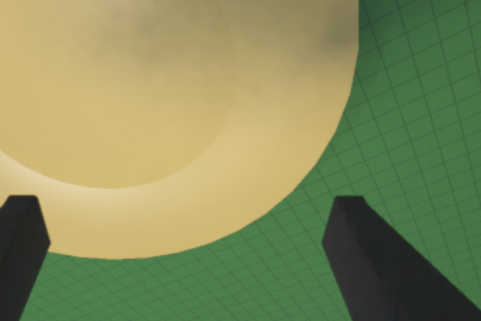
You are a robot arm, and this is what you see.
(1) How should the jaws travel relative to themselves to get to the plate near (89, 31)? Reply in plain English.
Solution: 4.6 cm to the left, 2.7 cm up and 9.2 cm forward, relative to the hand.
